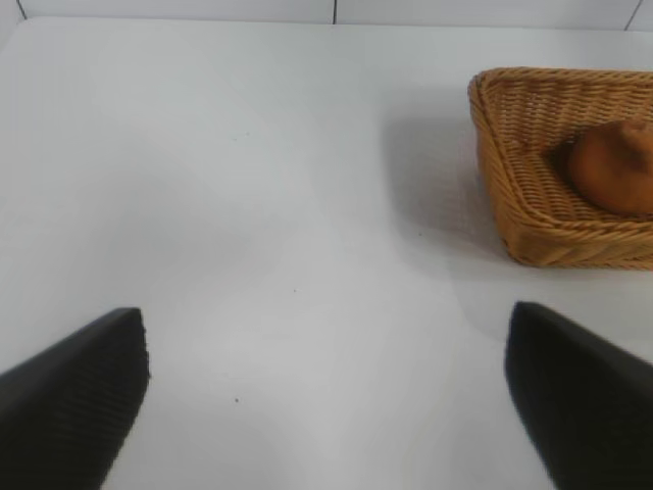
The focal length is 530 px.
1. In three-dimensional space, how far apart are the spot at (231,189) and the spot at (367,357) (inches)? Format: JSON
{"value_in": 8.1}
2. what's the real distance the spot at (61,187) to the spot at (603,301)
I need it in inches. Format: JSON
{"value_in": 18.9}
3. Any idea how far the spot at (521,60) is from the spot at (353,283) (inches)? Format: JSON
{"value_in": 15.6}
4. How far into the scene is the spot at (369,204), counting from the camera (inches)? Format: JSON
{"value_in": 19.3}
